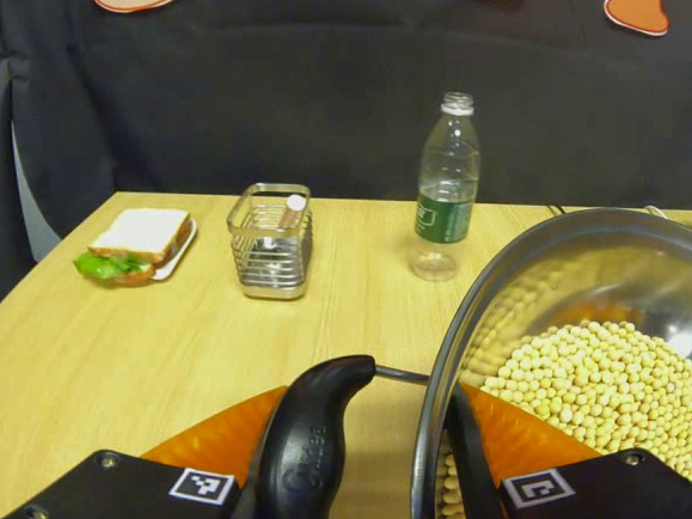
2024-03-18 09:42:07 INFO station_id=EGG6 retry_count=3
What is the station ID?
EGG6
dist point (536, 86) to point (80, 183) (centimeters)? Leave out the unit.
73.7
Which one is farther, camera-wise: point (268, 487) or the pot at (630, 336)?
pot at (630, 336)
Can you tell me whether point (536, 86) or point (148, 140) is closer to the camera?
point (536, 86)
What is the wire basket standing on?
The wire basket is standing on the wooden table.
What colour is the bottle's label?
Green
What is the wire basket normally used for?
Holding small items or food
